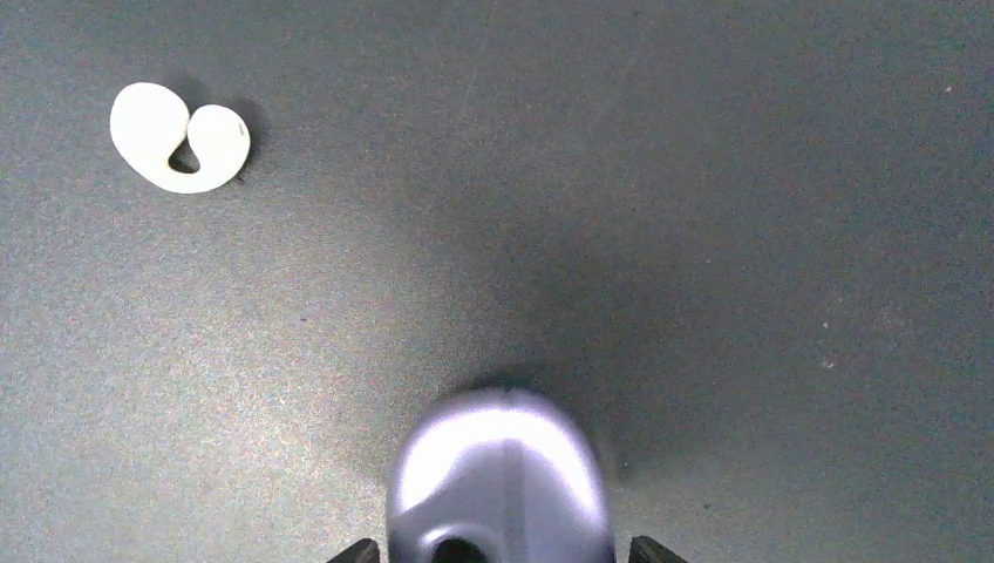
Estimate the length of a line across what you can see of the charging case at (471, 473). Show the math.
Physical span ≈ 4.6 cm
Endpoints: (390, 473), (600, 473)
Span in pixels = 600 - 390 = 210 px
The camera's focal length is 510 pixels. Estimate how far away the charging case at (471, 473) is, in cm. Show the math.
Distance = focal length * physical span / span in pixels = 510 * 4.6 / 210 = 11.2 cm
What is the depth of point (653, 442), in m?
0.13
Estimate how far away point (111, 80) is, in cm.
12.3
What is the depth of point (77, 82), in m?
0.12
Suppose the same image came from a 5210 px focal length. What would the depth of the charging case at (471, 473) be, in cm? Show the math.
Distance = focal length * physical span / span in pixels = 5210 * 4.6 / 210 = 114.1 cm
